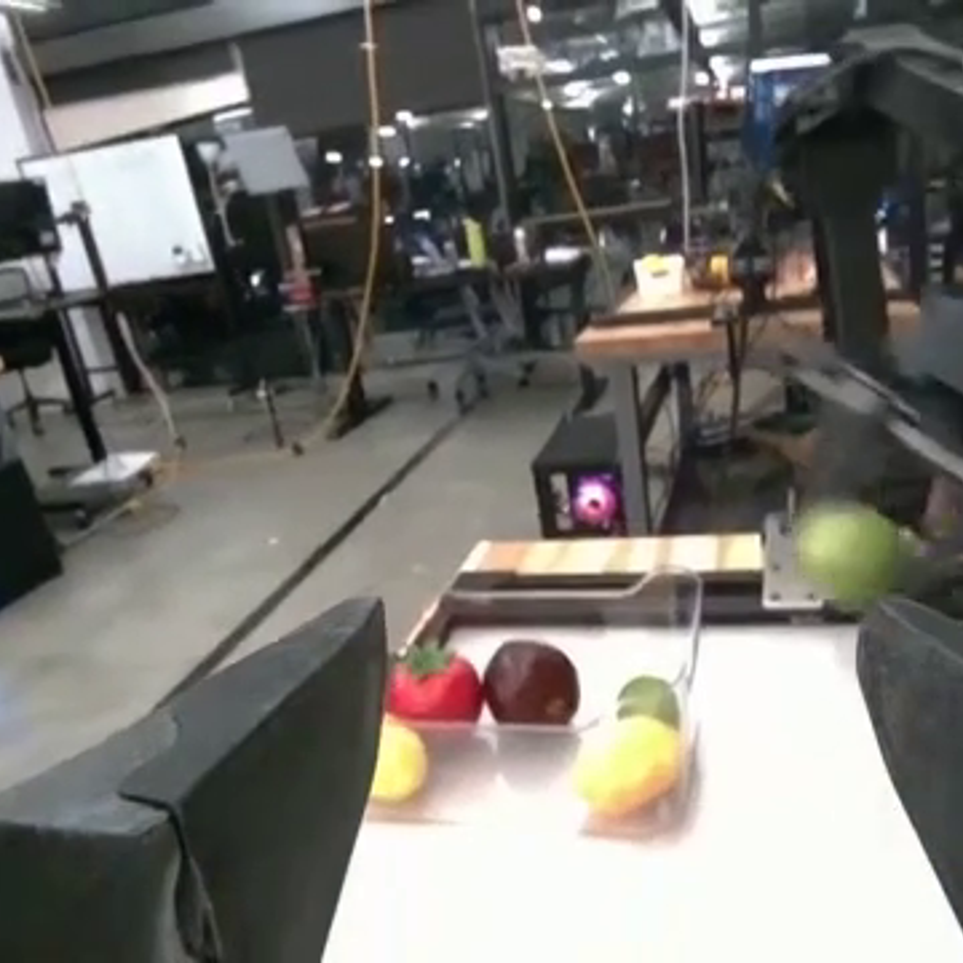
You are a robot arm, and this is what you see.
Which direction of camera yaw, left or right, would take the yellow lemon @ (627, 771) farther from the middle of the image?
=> left
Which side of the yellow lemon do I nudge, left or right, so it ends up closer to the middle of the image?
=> right
